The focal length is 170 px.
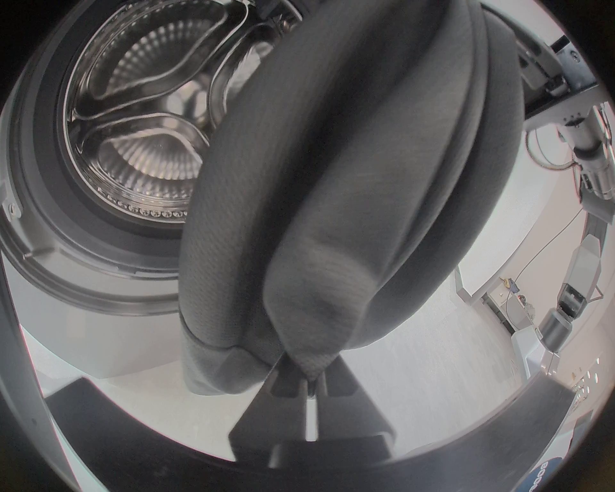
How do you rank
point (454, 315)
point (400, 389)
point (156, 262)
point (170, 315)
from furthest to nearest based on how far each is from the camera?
1. point (454, 315)
2. point (400, 389)
3. point (170, 315)
4. point (156, 262)

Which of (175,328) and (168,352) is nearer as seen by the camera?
(175,328)

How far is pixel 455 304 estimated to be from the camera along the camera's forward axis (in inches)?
43.99

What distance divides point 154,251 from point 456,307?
1.796 meters

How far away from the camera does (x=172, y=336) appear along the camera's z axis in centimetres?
21.1

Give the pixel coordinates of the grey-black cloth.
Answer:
[359,192]

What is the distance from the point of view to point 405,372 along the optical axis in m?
0.482

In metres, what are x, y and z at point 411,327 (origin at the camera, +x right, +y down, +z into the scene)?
(0.511, 0.401, 0.689)

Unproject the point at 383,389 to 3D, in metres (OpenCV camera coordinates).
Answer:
(0.250, 0.469, 0.408)

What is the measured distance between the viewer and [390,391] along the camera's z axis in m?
0.408

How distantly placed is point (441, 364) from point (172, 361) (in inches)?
41.34

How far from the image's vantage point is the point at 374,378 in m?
0.433

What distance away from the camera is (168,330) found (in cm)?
19.3

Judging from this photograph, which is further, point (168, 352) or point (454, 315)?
point (454, 315)

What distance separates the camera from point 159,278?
0.464 feet

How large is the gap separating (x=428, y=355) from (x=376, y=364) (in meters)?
0.352

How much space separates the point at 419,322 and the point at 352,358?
53.4cm

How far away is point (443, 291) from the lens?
1.192 meters
